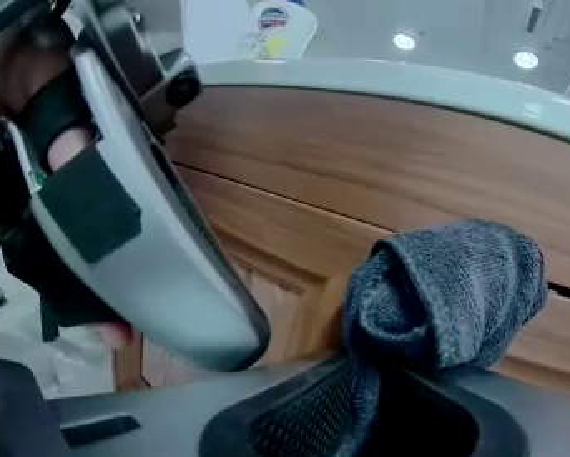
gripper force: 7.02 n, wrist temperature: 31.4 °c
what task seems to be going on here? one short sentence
a gripper seems to be handling a cloth by a wooden cabinet.
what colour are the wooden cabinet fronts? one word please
brown
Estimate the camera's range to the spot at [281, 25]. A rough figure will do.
27 cm
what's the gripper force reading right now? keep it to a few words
7.02 n
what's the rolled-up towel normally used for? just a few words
drying or wiping things
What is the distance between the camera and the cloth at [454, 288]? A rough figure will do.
7 cm
